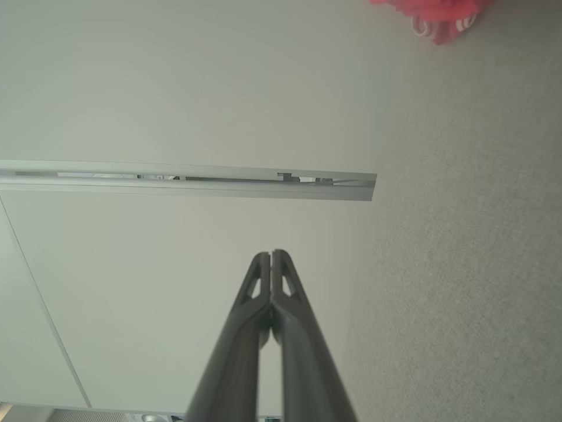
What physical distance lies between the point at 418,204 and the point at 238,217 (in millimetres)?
494

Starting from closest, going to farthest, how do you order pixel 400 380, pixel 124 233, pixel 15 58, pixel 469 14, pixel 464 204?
pixel 469 14 < pixel 464 204 < pixel 400 380 < pixel 15 58 < pixel 124 233

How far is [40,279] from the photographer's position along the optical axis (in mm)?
741

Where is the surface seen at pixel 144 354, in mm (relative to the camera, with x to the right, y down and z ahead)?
(-434, 453, 879)

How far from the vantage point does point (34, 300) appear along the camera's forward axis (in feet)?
2.517

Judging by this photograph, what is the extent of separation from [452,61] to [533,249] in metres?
0.162

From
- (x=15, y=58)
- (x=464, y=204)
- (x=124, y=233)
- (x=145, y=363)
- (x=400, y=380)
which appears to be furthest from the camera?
(x=145, y=363)

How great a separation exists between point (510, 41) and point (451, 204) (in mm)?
111

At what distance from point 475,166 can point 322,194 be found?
49.8 centimetres

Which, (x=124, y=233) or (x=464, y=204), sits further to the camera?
(x=124, y=233)

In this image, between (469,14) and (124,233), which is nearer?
(469,14)

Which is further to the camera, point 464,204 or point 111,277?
point 111,277

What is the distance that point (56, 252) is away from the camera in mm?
713

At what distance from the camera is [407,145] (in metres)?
0.317

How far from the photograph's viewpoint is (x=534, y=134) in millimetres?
152

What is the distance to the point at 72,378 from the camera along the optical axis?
0.906 meters

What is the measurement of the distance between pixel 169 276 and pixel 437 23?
765mm

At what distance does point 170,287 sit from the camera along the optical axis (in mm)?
780

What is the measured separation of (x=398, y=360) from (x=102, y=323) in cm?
85.3

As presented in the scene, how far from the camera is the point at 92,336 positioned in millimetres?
836

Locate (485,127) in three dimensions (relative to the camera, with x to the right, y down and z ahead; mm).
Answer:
(133, -55, 190)

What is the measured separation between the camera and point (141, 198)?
67.0 cm

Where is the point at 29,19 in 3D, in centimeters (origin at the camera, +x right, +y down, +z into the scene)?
(-48.5, -37.0, 49.9)
